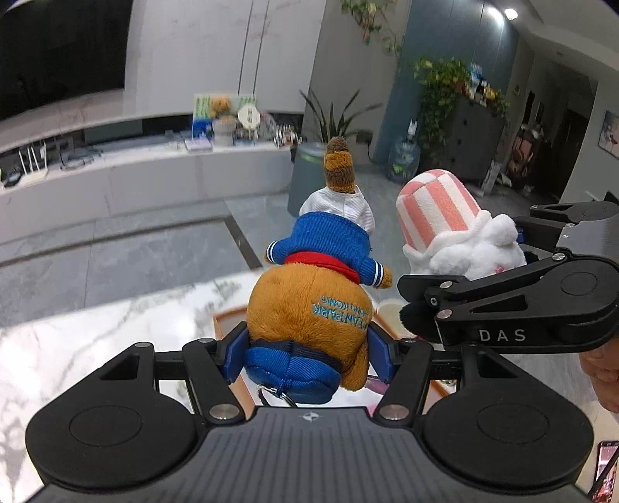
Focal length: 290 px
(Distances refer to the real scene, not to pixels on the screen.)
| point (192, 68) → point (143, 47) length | 0.34 m |
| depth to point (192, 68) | 1.27 m |
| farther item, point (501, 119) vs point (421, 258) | point (501, 119) |
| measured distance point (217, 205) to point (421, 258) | 1.54 m |
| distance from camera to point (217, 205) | 1.58 m |
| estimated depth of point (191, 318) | 0.45 m |
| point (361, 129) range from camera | 2.13 m |
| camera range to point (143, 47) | 1.03 m |
